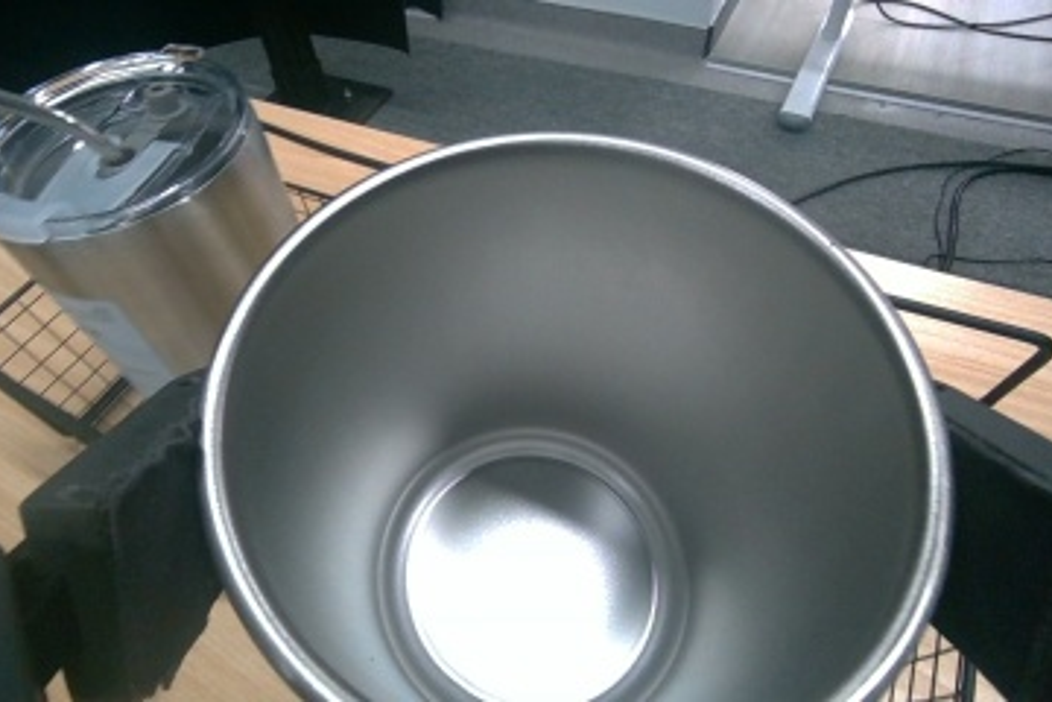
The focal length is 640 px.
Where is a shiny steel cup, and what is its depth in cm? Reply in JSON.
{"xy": [144, 235], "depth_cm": 18.3}
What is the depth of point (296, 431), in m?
0.083
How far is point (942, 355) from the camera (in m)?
0.317
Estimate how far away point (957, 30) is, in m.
1.616
